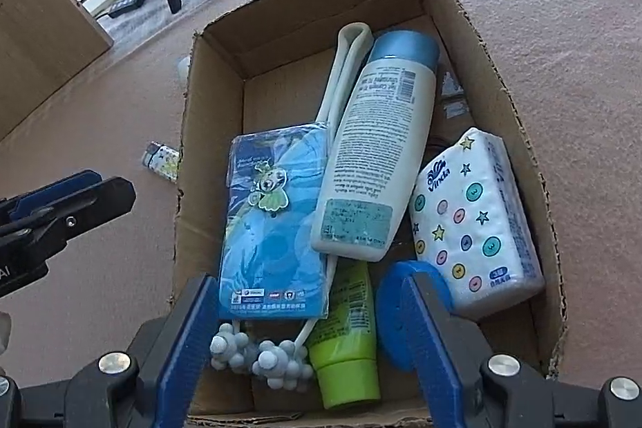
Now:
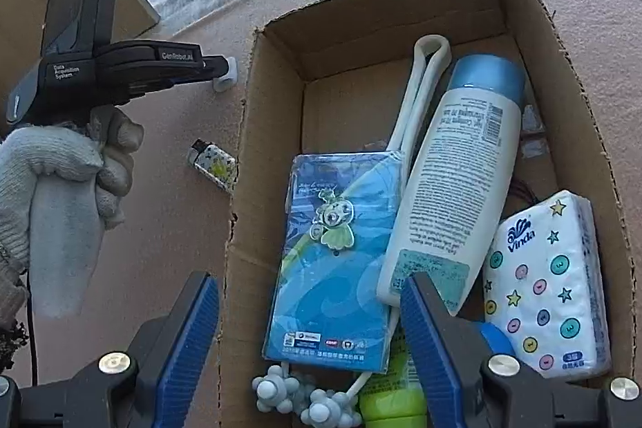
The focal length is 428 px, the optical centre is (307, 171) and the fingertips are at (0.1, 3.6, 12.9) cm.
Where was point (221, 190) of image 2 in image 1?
[171, 184]
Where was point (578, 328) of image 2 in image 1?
[499, 245]
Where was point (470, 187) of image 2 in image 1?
[387, 139]
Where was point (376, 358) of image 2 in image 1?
[317, 304]
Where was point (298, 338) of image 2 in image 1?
[244, 295]
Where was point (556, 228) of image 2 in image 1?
[467, 161]
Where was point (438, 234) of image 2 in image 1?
[360, 182]
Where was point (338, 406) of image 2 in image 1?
[286, 353]
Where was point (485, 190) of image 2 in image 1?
[401, 141]
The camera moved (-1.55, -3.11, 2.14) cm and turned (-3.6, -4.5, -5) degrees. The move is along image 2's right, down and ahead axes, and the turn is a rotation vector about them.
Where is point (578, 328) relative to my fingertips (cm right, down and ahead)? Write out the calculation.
In image 1: (499, 245)
Lens distortion: too large to triangulate
Depth by eye ≈ 12.5 cm
Right of the camera ≈ 9.9 cm
Down from the camera ≈ 5.7 cm
From the fingertips = (right, down, depth) − fingertips = (9.9, 5.7, 12.5) − (0.1, 3.6, 12.9) = (9.8, 2.1, -0.4) cm
Between the fingers? no
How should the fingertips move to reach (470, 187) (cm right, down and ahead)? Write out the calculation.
In image 1: (387, 139)
Lens distortion: small
With the camera's turn undone = (387, 139) rotated by (3.6, 4.5, 5) degrees = (427, 120)
Disparity in y = 120 − 187 = -67 px
Pixels from centre = 120 − 171 = -51 px
Depth = (focal length × move down − pixels from centre × move ahead) ÷ disparity = (428 × (-3.11) − (-51) × 2.14) ÷ (-67) = (-1331.08 − (-109.14)) ÷ (-67) = -1221.94 ÷ (-67) = 18.2 cm
Right of the camera ≈ 7.3 cm
Down from the camera ≈ 0.7 cm
From the fingertips = (right, down, depth) − fingertips = (7.3, 0.7, 18.2) − (0.1, 3.6, 12.9) = (7.2, -2.9, 5.3) cm
Between the fingers? no
